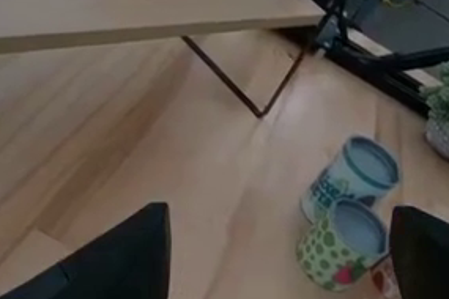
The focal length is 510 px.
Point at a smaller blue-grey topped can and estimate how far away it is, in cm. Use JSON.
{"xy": [358, 178], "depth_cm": 46.5}
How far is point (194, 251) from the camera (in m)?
0.420
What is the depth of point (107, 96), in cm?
50.7
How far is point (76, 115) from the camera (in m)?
0.467
